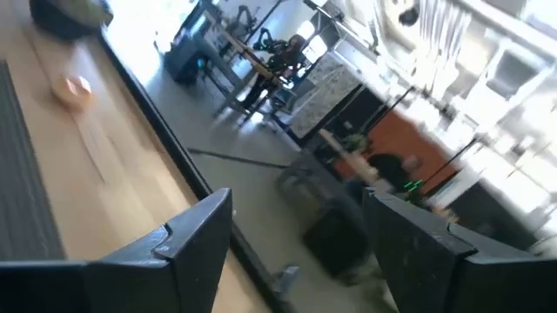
In camera coordinates, point (153, 88) has a depth of 9 feet.
The depth of point (161, 216) is 1 foot.
The segment joining point (153, 88) and point (396, 76) has a length of 11 feet.
From the viewpoint of this photo, point (396, 76) is 13 feet away.
